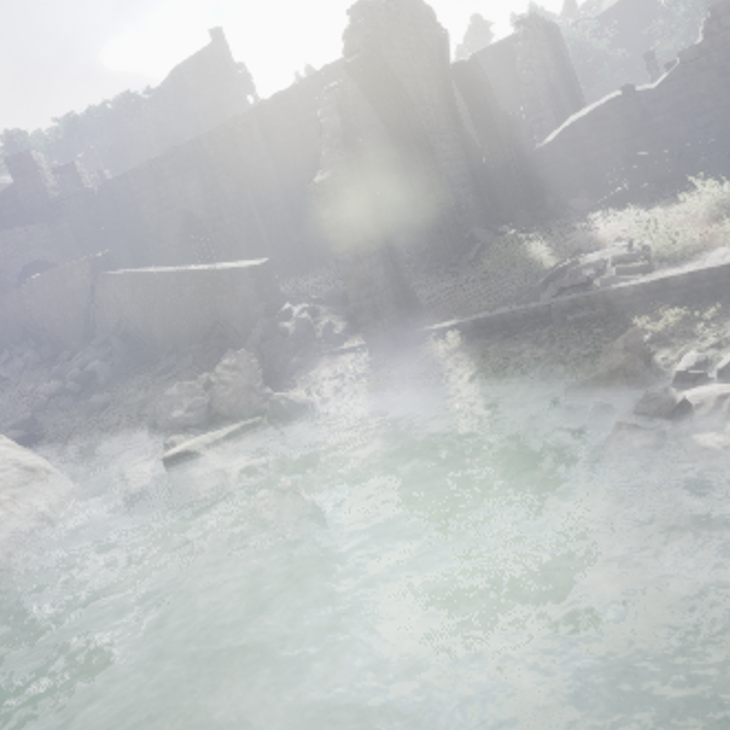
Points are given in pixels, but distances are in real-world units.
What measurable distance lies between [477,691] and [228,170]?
22893 mm

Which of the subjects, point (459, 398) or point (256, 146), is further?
point (256, 146)

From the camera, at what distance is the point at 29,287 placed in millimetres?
23302

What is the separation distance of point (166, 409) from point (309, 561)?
7.49 meters

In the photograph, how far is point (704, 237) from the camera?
42.9 feet

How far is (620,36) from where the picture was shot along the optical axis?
57489mm

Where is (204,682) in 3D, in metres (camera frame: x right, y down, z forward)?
(-1.82, 3.54, 8.58)

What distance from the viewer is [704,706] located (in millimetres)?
6066

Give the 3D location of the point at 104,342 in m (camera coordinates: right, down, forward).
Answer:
(-7.81, -0.79, 21.45)

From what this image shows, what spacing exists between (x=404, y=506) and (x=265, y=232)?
19.3m

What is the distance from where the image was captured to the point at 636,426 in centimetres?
849

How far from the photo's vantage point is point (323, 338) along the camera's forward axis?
16405 mm

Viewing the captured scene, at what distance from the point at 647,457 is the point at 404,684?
11.9ft

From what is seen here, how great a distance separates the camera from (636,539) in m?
7.59

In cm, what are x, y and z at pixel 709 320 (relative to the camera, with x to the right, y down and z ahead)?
(509, -70, 1033)

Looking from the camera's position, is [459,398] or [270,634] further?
[459,398]

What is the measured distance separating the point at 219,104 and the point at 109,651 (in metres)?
61.0

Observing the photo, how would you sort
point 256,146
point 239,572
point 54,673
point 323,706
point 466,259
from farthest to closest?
point 256,146 > point 466,259 > point 54,673 > point 239,572 > point 323,706

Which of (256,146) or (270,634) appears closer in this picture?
(270,634)

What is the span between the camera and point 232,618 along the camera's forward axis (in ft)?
31.5

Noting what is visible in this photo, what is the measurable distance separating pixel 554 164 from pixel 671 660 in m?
18.7

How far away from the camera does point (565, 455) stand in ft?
30.8

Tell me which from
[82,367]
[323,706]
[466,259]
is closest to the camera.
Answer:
[323,706]
